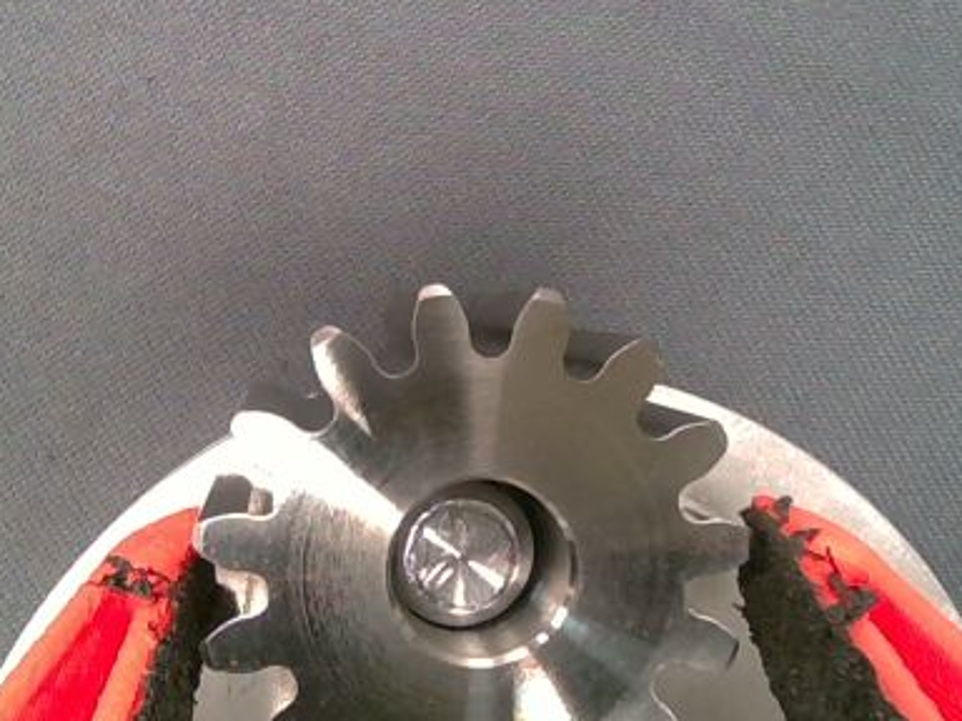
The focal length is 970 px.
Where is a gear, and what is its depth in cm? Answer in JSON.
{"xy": [464, 557], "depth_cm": 8.4}
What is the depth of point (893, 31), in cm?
14.2
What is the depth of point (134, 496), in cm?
12.8
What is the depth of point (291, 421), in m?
0.084
